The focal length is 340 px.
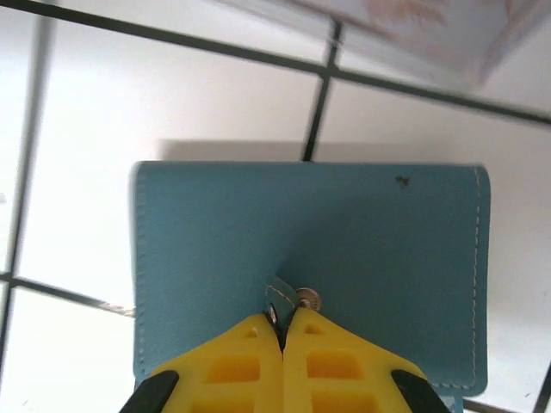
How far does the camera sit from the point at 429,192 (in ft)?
0.306

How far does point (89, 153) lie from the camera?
122 millimetres

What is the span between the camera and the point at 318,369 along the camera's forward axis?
71mm

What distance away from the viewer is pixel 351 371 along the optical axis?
0.070 meters

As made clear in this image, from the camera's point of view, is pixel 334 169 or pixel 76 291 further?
pixel 76 291

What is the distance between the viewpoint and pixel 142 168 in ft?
0.335

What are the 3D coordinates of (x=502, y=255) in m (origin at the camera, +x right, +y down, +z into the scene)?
(0.077, 0.015, 0.114)

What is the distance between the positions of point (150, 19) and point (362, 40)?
2.82 inches

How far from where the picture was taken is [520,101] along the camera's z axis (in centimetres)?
10.8

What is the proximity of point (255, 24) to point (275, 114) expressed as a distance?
0.030m

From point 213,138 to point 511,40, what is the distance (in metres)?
0.101

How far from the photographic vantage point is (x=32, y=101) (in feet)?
0.399

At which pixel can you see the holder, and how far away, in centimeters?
(310,233), 9.6 centimeters

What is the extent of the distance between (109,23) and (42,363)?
0.430ft

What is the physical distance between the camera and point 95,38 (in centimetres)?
11.7

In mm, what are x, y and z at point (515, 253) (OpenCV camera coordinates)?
(81, 15, 113)

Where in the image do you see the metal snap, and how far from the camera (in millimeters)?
(306, 299), 96 millimeters

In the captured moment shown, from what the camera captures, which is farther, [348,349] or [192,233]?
[192,233]

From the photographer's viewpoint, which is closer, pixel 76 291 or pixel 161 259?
pixel 161 259
